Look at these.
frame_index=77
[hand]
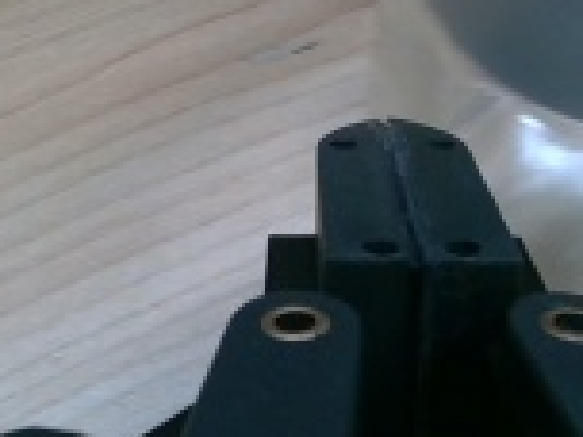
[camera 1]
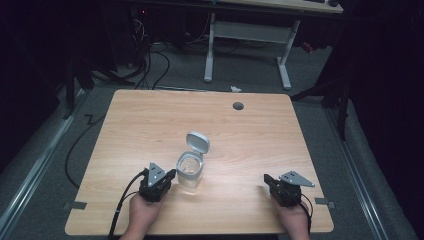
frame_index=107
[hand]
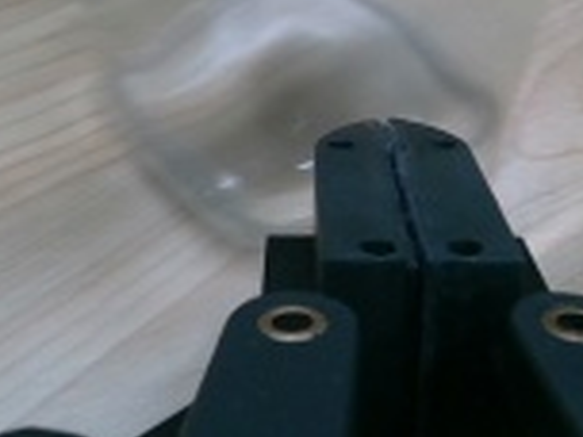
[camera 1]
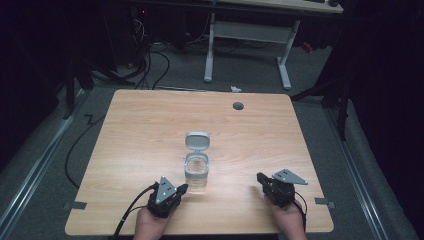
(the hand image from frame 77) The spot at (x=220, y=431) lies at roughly 6.3 centimeters from the camera.
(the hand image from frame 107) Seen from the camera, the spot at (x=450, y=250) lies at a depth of 8.6 centimeters.
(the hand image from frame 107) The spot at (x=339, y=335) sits 7.4 centimeters from the camera.
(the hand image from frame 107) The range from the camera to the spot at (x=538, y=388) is 6.8 centimeters.
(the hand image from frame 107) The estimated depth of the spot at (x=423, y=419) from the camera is 8.6 centimeters.
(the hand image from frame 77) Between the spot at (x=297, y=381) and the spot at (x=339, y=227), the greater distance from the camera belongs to the spot at (x=339, y=227).
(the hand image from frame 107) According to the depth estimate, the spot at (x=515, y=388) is 7.3 centimeters from the camera.
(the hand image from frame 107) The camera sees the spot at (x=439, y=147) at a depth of 12.0 centimeters.
